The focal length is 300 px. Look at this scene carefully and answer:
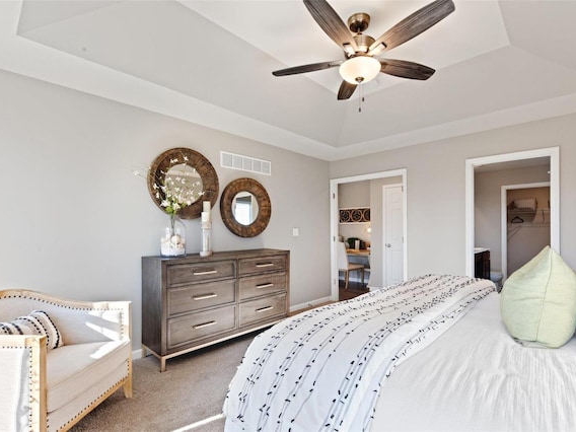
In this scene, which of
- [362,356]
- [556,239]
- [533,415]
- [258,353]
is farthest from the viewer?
[556,239]

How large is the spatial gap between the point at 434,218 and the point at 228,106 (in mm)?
3070

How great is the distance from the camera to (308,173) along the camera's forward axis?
16.4 ft

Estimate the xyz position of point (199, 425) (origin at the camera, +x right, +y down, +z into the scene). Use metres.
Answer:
(-0.56, 1.33, 1.93)

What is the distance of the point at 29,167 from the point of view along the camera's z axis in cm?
243

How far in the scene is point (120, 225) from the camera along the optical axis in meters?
2.89

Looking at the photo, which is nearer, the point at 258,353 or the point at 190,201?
the point at 258,353

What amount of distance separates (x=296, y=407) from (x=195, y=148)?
2.92 m

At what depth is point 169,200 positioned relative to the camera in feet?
10.2

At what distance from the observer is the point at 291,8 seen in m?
2.36

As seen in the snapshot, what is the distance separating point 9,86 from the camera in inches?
92.9

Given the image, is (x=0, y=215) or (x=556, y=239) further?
(x=556, y=239)

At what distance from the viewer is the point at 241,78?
313 cm

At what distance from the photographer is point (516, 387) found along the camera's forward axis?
3.34 ft

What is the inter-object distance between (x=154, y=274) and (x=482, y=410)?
2.55 m

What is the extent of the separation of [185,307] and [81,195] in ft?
4.42

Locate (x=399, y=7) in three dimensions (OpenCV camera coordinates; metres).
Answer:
(0.84, -1.58, 2.31)

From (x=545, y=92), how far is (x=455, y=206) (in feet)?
4.93

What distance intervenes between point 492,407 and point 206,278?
8.08ft

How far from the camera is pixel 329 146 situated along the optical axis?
4733 millimetres

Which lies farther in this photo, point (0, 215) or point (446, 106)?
point (446, 106)

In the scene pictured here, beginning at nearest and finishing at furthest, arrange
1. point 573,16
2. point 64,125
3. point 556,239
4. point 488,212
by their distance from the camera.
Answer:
1. point 573,16
2. point 64,125
3. point 556,239
4. point 488,212

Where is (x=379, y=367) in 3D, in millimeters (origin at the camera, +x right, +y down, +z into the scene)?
(359, 595, 1198)
